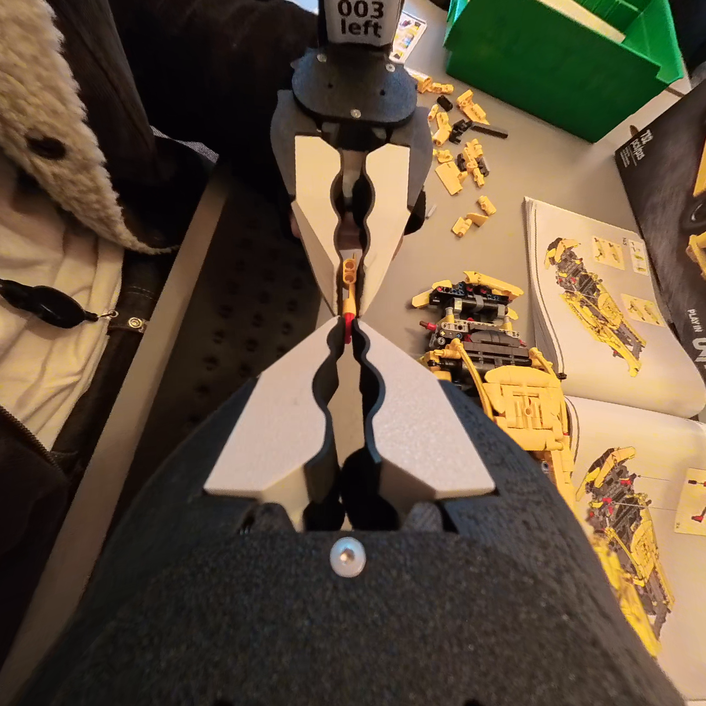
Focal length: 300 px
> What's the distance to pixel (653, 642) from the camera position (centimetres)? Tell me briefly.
The estimated depth of pixel (653, 642) from the camera is 26.3 centimetres.
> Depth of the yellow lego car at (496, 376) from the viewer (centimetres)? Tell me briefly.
The camera sees the yellow lego car at (496, 376) at a depth of 22.5 centimetres.
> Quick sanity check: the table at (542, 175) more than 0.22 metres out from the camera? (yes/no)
Yes
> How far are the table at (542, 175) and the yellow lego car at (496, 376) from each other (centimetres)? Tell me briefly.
The table at (542, 175) and the yellow lego car at (496, 376) are 36.3 centimetres apart.
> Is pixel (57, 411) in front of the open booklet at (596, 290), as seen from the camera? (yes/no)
Yes
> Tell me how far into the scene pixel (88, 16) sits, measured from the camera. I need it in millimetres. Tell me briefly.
From the viewpoint of this photo, pixel (88, 16) is 156 millimetres away.
